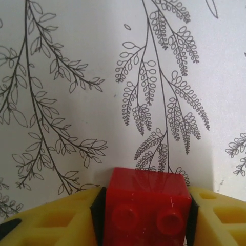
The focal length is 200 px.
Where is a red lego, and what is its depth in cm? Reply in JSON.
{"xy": [147, 202], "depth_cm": 7.4}
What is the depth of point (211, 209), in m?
0.068
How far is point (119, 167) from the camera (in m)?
0.090
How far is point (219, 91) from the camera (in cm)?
8.3
